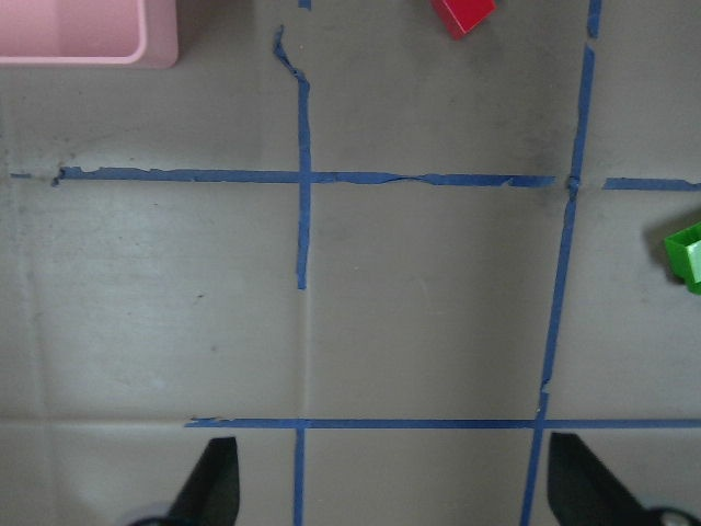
For the TCP to reach the green block, what translation is needed in the TCP frame, in centimeters? A rough figure will do. Just the number. Use signs: + is left and up and forward.
-27, 4, 29

